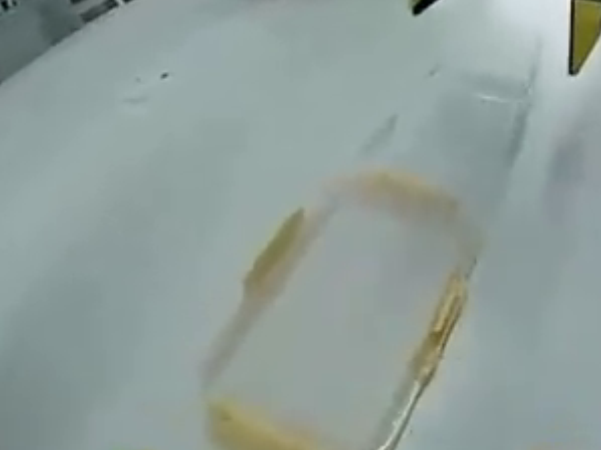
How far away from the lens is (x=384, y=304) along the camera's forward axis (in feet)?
0.762

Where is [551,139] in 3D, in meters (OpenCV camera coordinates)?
(0.214, -0.079, 0.316)

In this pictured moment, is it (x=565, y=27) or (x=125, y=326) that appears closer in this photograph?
(x=125, y=326)

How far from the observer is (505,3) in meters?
0.584

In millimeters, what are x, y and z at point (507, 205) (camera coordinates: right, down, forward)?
(142, -16, 269)

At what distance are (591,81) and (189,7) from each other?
2.369 ft

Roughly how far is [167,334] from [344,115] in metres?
0.239

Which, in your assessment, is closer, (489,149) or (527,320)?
(527,320)

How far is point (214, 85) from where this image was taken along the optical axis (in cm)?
45.8

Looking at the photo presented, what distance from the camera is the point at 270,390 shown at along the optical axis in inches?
8.14

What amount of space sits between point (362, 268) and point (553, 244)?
0.421 ft

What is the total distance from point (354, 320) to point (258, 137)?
0.655ft

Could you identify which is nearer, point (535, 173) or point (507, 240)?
point (507, 240)

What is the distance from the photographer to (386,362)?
207 mm

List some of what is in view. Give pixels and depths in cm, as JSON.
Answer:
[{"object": "container", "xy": [342, 318], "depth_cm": 23.0}]

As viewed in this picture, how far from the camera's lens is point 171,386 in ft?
0.711

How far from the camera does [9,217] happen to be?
0.364 meters

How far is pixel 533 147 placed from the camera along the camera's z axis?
0.310 m
